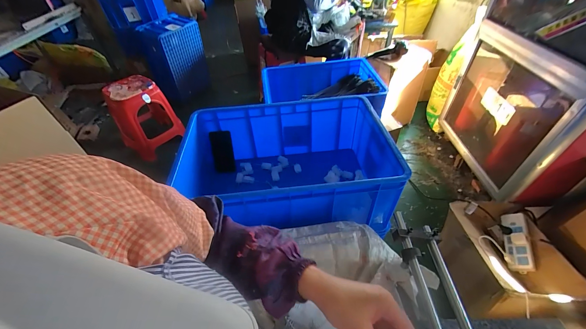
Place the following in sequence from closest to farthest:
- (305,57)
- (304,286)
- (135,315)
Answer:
(135,315) → (304,286) → (305,57)

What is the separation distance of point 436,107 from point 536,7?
74.1 cm

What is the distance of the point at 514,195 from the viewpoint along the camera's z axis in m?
1.115

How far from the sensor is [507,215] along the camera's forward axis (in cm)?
109.7

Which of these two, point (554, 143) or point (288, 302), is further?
point (554, 143)

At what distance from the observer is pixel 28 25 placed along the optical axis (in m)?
1.765

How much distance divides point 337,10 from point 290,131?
146.1 cm

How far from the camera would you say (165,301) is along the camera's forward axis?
144 mm

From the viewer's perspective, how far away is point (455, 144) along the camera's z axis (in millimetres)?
1641

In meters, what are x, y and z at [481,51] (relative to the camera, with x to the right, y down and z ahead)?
(1.087, -0.650, 1.443)

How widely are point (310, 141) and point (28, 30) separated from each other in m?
2.235

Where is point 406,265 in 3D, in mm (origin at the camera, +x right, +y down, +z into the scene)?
(221, 196, 487)

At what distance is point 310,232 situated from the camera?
64.7 centimetres

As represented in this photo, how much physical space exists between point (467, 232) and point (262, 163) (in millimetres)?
870

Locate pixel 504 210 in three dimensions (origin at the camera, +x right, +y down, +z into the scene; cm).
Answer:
(94.6, 20.6, 111.8)

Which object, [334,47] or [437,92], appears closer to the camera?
[334,47]

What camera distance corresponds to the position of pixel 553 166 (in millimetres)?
962

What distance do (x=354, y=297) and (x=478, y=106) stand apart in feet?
5.418

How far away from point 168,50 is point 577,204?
9.098 ft

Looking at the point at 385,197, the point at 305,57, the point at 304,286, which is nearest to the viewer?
the point at 304,286

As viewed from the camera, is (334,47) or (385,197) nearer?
(385,197)

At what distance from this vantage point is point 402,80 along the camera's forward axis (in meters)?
1.629

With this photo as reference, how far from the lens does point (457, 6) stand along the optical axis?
6.925 feet
